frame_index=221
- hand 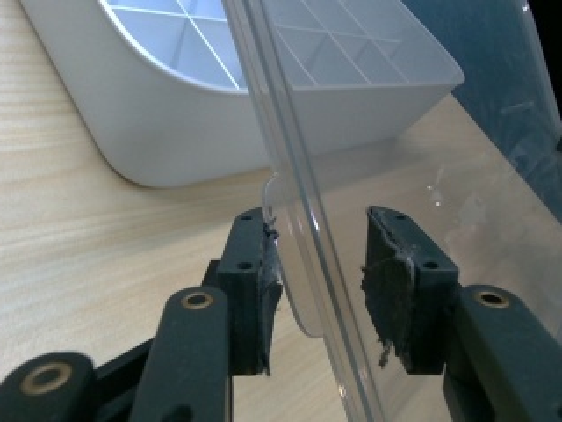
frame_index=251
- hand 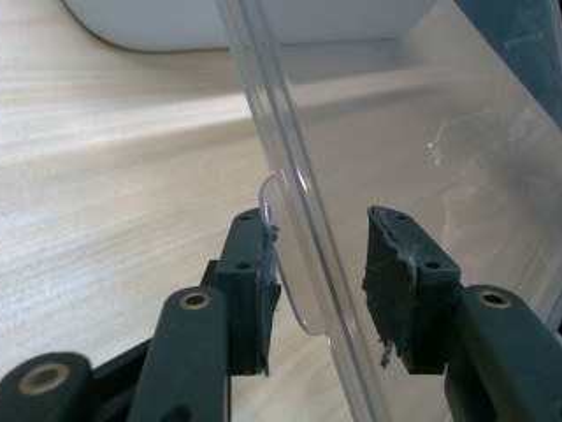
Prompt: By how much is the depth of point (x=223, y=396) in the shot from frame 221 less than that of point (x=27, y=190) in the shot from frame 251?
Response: 3.2 inches

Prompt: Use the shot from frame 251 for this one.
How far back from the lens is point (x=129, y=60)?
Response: around 7.1 inches

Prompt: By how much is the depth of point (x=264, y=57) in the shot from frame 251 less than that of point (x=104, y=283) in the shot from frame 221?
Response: 2.7 inches

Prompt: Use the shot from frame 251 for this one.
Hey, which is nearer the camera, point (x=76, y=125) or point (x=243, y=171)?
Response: point (x=76, y=125)

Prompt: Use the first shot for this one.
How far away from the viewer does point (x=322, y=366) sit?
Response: around 7.8 inches

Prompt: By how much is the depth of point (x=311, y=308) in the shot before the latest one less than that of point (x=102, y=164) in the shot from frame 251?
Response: 2.1 inches

